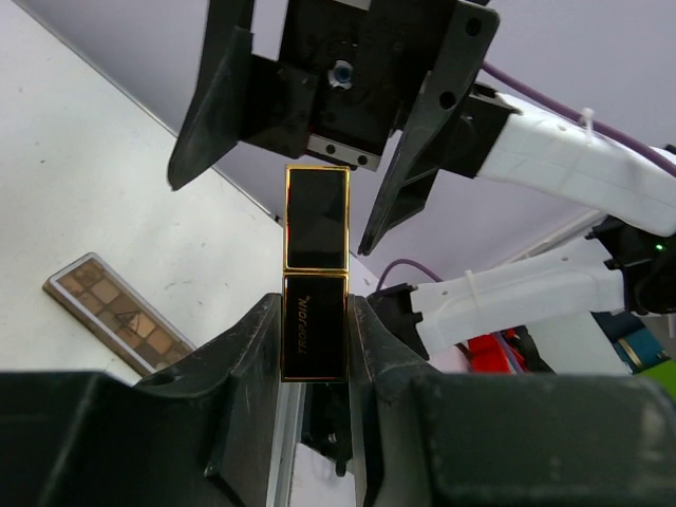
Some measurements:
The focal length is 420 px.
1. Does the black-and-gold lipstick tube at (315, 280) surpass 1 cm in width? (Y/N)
Y
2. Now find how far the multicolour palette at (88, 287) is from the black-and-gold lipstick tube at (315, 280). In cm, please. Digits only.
28
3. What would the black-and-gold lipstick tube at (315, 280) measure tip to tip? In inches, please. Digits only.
3
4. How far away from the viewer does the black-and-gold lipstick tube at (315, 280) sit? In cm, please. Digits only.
14
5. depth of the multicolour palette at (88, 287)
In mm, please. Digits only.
340
